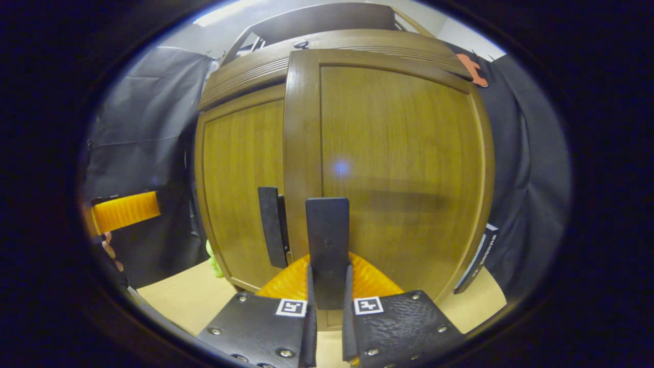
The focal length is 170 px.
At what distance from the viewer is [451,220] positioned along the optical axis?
158mm

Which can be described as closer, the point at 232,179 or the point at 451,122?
the point at 451,122

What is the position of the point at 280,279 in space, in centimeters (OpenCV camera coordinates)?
(-3.1, 6.7, 8.7)

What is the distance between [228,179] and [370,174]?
0.704 ft

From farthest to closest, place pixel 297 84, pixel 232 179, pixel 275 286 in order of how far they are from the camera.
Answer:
1. pixel 232 179
2. pixel 297 84
3. pixel 275 286

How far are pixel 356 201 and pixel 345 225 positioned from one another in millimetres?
53

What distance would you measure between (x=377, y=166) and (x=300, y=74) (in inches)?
5.34

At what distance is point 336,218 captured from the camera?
0.348 ft

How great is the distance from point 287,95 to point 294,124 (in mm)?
38

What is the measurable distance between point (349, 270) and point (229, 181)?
230mm

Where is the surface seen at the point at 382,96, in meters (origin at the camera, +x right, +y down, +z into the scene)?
(0.055, -0.104, 0.134)

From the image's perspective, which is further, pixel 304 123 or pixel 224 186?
pixel 224 186

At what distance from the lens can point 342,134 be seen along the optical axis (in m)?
0.146

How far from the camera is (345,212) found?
106mm

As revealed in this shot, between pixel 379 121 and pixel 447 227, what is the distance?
0.535 feet

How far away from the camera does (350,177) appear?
15.2 centimetres

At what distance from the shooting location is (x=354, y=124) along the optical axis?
144 millimetres

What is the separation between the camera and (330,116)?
0.468 feet

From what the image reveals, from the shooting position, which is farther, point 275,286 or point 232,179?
point 232,179

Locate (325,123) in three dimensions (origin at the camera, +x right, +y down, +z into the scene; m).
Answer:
(-0.003, -0.068, 0.143)

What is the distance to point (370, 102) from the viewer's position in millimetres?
138

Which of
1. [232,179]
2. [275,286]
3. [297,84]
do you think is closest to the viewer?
[275,286]

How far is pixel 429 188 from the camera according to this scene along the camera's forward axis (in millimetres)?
151
